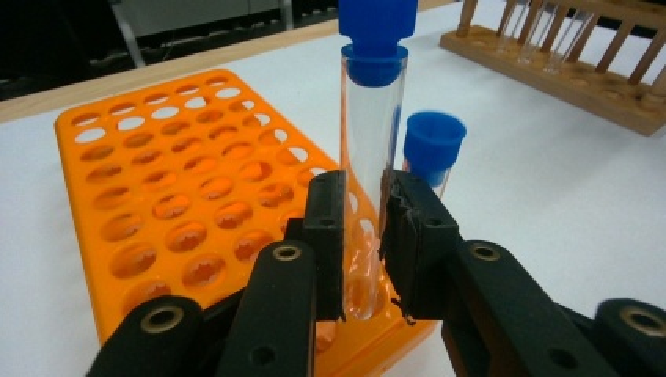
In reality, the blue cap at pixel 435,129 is 0.015 m wide.
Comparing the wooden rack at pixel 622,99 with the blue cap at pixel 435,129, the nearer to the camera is the blue cap.
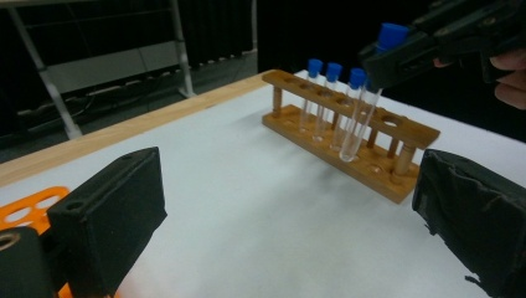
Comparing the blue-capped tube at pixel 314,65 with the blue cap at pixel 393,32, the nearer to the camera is the blue cap.
